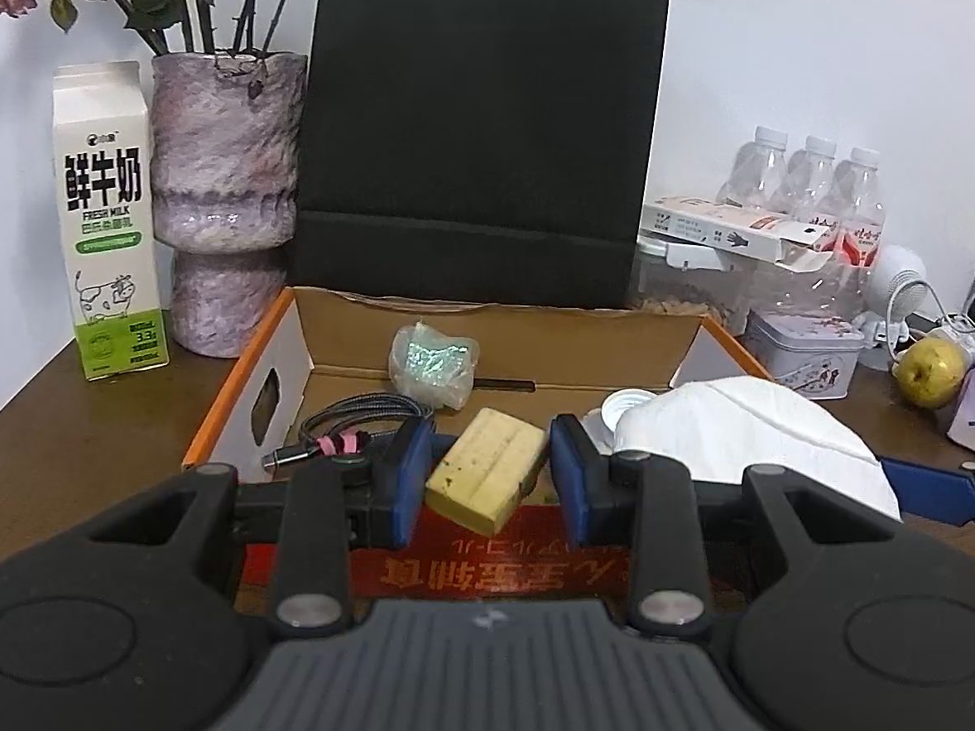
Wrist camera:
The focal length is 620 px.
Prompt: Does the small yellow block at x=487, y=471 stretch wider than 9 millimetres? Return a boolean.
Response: True

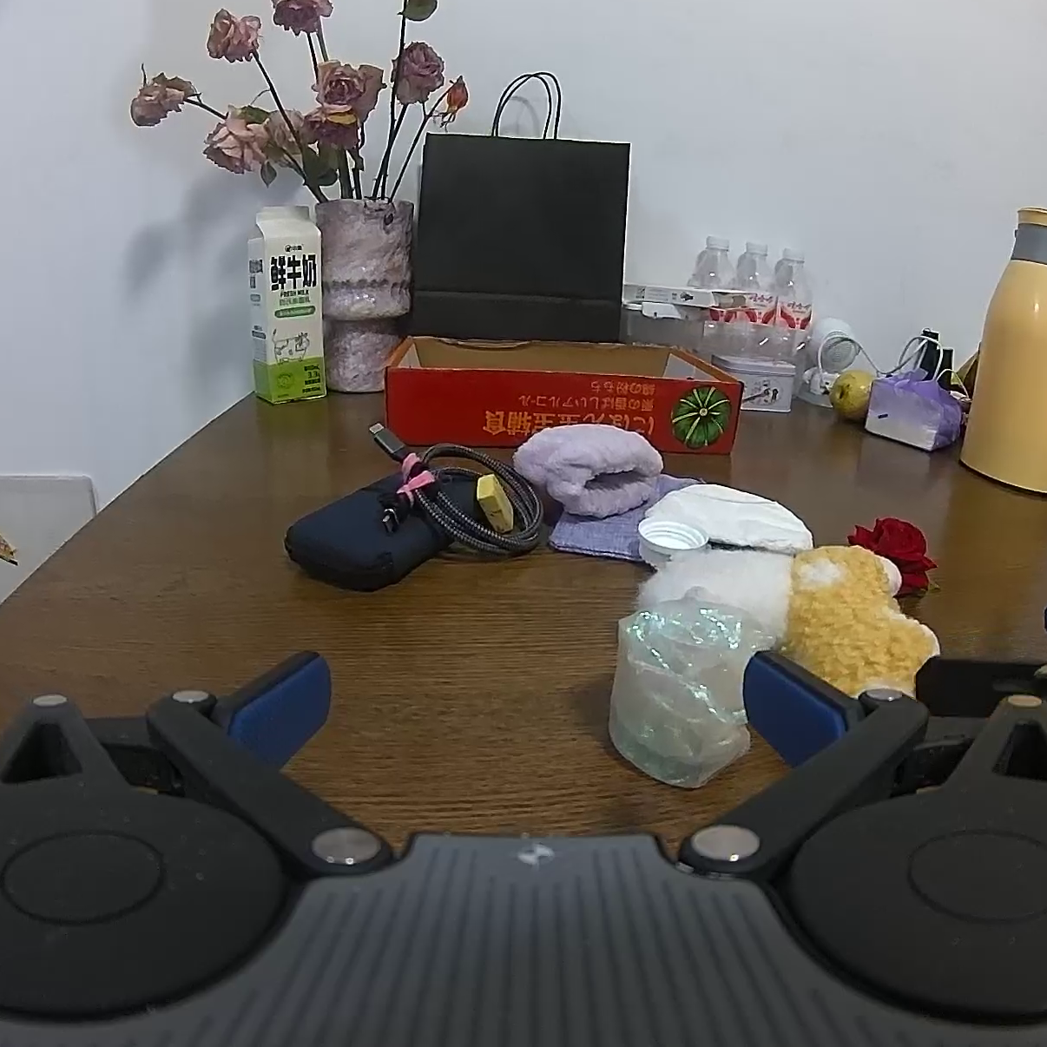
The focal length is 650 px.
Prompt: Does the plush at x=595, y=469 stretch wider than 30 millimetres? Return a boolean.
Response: True

